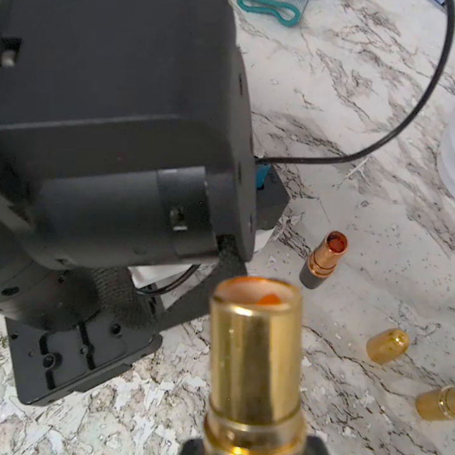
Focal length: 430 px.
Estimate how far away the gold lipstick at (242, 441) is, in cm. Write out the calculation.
Physical size ≈ 1.8 cm
Endpoints: (204, 441), (305, 441)
Size in the image = 305 - 204 = 101 px
Distance = focal length · physical size / size in the image = 430 · 1.8 / 101 = 7.7 cm
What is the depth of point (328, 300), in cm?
32.7
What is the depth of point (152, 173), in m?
0.091
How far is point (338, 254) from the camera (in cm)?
27.4
